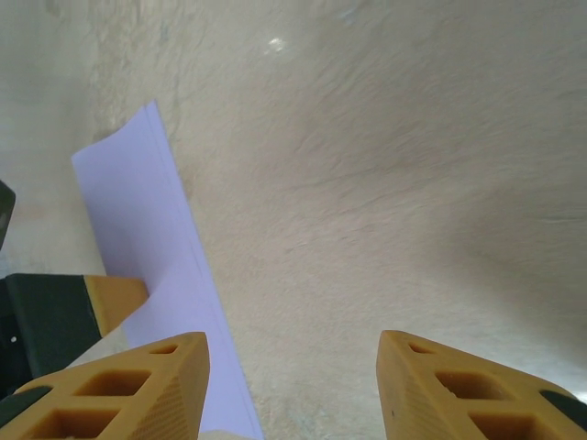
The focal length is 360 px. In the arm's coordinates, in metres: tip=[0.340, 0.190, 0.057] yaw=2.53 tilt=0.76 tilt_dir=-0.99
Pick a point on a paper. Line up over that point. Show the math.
Paper: pixel (146, 238)
Spot straight below the gripper: (380, 293)
Gap right in the picture ≈ -0.170 m
Gap up in the picture ≈ -0.010 m (measured parallel to the ground, though from here the point appears above the landing spot)
Picture right, in the arm's axes = (cos(yaw), sin(yaw)) = (cos(2.53), sin(2.53)) = (-0.819, 0.574)
Picture up, in the arm's axes = (-sin(yaw), cos(yaw)) = (-0.574, -0.819)
Move = gap right * picture right + gap up * picture up = -0.170 * (-0.819, 0.574) + (-0.010) * (-0.574, -0.819) = (0.145, -0.089) m
Target = tip + move = (0.340, 0.190) + (0.145, -0.089) = (0.485, 0.101) m
Length of the move = sqrt(0.145^2 + (-0.089)^2) = 0.170 m
Lined up before the move (within 0.02 m)? 0.170 >= 0.02, so no
